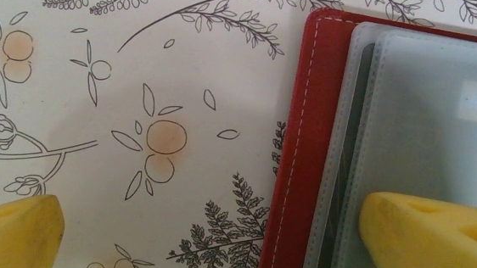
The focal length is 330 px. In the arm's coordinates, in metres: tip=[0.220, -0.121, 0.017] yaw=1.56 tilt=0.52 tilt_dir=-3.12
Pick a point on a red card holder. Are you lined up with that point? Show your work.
Red card holder: pixel (329, 27)
Where the gripper would land: (225, 199)
Offset right in the picture ≈ 0.032 m
Offset up in the picture ≈ 0.052 m
Picture right, in the arm's axes = (cos(yaw), sin(yaw)) = (cos(1.56), sin(1.56)) = (0.011, 1.000)
Picture up, in the arm's axes = (-sin(yaw), cos(yaw)) = (-1.000, 0.011)
Move = offset right × picture right + offset up × picture up = 0.032 × (0.011, 1.000) + 0.052 × (-1.000, 0.011) = (-0.052, 0.033) m
New position = tip + move = (0.220, -0.121) + (-0.052, 0.033) = (0.168, -0.088) m
Distance to move = √((-0.052)² + 0.033²) = 0.062 m
Lined up (within 0.02 m)? 0.062 ≥ 0.02, so no
